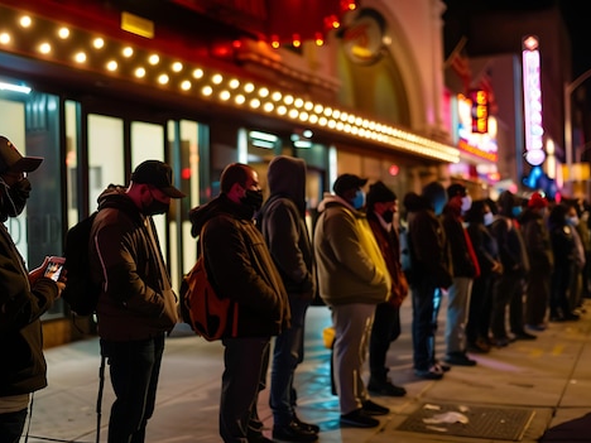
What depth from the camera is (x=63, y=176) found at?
364 inches

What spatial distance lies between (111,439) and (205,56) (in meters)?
8.75

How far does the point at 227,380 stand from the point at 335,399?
2.42 m

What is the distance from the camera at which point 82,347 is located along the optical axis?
910 centimetres

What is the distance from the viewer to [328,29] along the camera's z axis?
12.7m

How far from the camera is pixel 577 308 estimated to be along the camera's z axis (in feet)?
44.5

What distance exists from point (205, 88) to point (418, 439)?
5.87 m

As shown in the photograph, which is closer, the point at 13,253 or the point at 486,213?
the point at 13,253

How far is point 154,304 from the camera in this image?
4.18m

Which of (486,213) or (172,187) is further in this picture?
(486,213)

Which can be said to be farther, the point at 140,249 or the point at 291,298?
the point at 291,298

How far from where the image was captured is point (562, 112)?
58925 millimetres

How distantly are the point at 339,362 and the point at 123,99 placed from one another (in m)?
5.40

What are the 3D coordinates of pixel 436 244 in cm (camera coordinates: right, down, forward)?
(141, 23, 791)

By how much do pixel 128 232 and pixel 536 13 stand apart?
184 feet

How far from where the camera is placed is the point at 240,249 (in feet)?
15.4

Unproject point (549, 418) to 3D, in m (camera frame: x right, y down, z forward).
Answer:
(2.08, 1.61, 6.46)

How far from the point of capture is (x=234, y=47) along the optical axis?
1259 cm

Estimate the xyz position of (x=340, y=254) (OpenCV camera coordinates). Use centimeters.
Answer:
(35, 26, 619)

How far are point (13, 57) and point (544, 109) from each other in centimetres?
4607

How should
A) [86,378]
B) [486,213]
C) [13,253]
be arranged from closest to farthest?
1. [13,253]
2. [86,378]
3. [486,213]

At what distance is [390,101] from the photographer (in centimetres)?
2080

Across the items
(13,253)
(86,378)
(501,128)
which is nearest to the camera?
(13,253)
